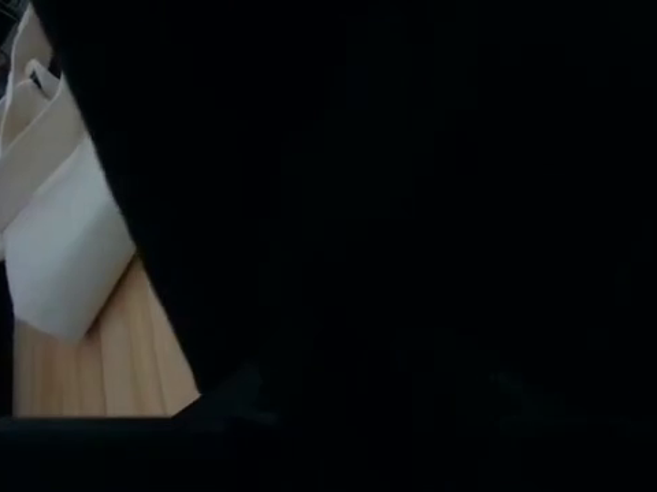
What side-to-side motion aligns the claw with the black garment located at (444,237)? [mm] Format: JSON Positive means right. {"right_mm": 28}
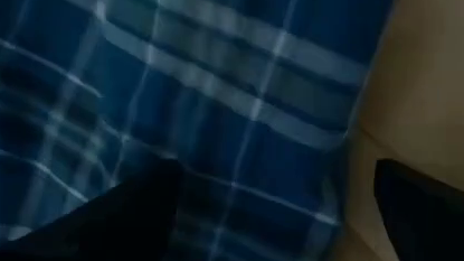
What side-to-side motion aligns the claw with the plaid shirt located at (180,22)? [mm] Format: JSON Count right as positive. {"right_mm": -32}
